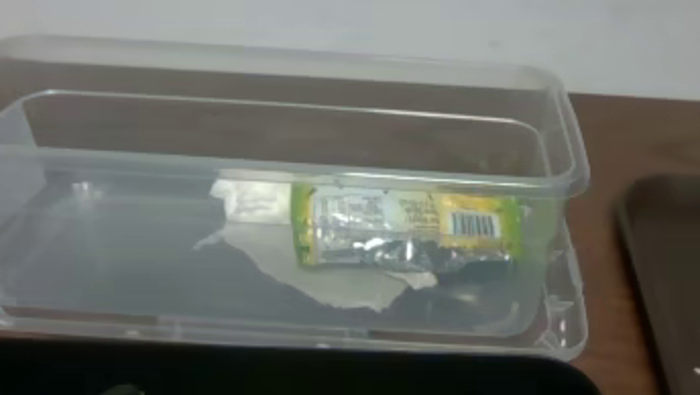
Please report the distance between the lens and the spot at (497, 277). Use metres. The camera is 0.311 m from the spot at (497, 277).
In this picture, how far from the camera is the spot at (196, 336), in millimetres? Close to 334 mm.
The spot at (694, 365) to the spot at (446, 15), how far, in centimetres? Estimated: 37.5 cm.
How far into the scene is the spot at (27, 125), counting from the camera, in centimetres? Looks like 41.6 cm.
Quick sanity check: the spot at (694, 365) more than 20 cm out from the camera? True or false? true
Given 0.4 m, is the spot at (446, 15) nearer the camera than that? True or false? false
